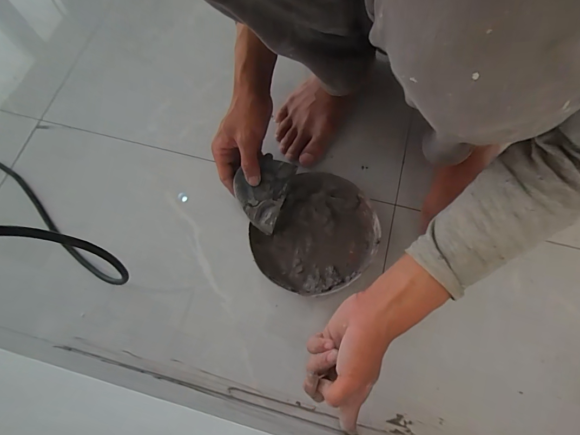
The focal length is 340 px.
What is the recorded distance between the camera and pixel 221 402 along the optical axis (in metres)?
0.42

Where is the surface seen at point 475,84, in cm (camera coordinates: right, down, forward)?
(7.7, -5.6, 14.0)

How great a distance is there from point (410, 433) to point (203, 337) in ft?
0.92

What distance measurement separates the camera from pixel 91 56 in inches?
23.87

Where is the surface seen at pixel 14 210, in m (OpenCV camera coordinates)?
(-0.466, -0.012, 0.568)

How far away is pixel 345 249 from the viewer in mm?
481

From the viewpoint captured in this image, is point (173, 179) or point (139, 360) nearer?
point (139, 360)

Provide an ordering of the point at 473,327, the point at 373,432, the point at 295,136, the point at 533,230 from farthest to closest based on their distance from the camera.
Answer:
the point at 295,136
the point at 473,327
the point at 373,432
the point at 533,230

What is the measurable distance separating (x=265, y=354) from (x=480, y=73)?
398 millimetres

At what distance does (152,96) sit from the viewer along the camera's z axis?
57.4 cm

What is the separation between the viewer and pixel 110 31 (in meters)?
0.63

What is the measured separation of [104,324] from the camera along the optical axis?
0.46 meters

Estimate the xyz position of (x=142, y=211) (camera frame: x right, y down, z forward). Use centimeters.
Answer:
(-22.9, -0.9, 52.3)

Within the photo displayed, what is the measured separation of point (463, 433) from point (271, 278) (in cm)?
29.3

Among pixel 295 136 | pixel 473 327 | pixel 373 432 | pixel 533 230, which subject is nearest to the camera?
pixel 533 230

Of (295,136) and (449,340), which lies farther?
(295,136)

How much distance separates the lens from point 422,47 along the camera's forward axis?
14.1cm

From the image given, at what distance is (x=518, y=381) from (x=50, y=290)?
2.049ft

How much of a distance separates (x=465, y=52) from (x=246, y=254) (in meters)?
0.39

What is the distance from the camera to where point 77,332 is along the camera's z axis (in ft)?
1.49

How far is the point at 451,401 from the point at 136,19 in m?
0.82

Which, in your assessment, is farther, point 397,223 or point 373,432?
point 397,223

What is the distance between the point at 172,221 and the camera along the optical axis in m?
0.51
